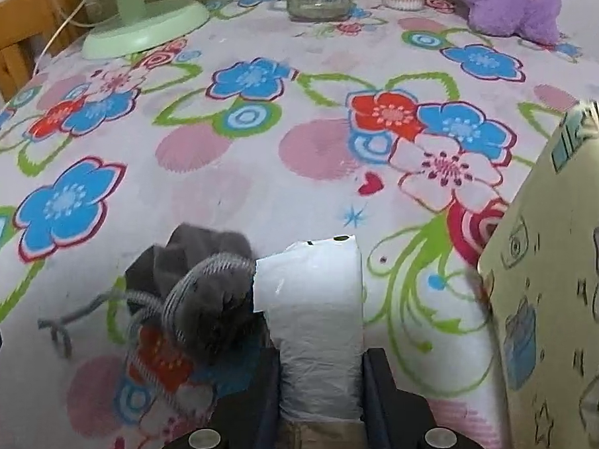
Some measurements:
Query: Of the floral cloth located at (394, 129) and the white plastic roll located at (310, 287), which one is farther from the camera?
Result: the floral cloth
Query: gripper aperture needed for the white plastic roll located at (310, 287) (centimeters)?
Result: 2.7 centimeters
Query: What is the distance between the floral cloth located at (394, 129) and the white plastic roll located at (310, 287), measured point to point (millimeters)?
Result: 171 millimeters
